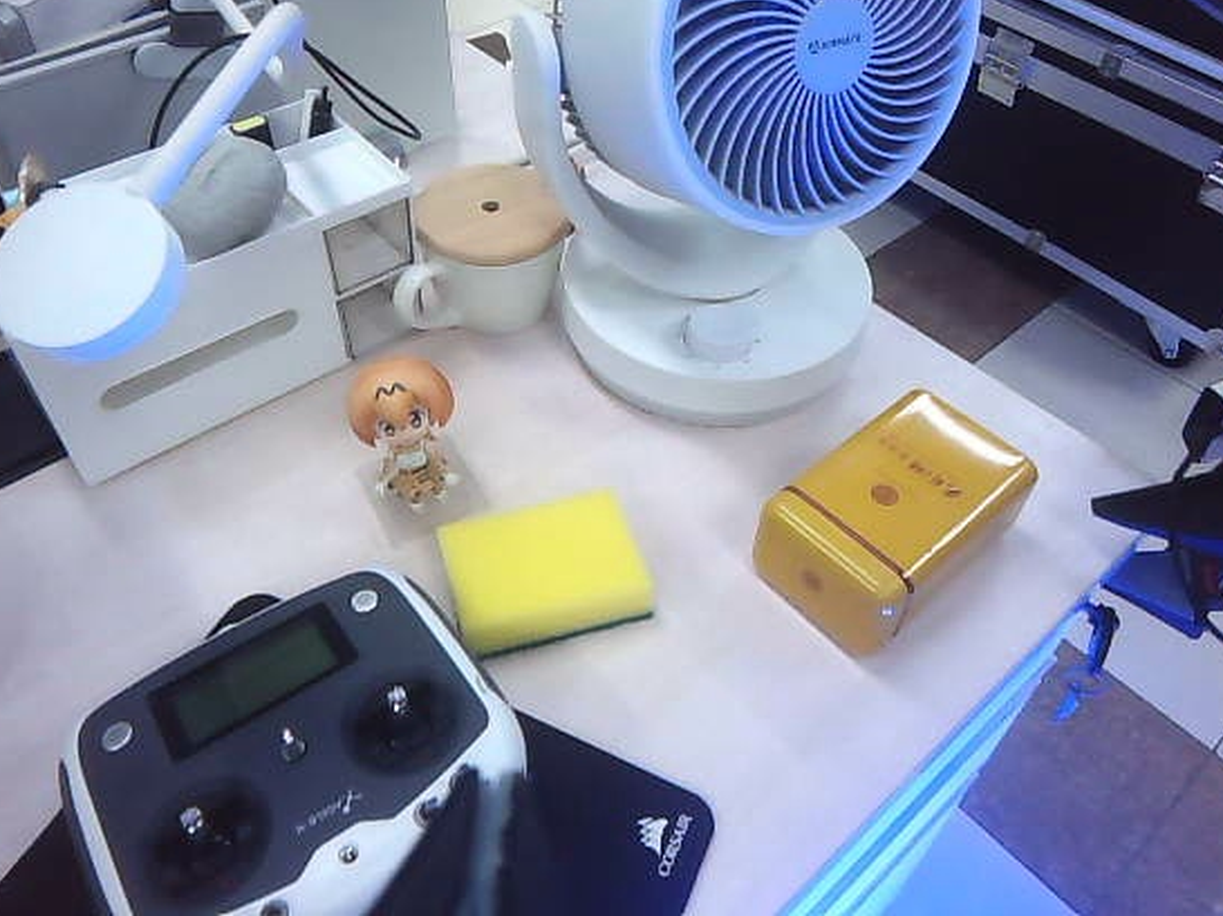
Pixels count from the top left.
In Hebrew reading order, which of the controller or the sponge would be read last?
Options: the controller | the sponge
the controller
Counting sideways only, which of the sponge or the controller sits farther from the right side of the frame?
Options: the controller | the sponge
the controller
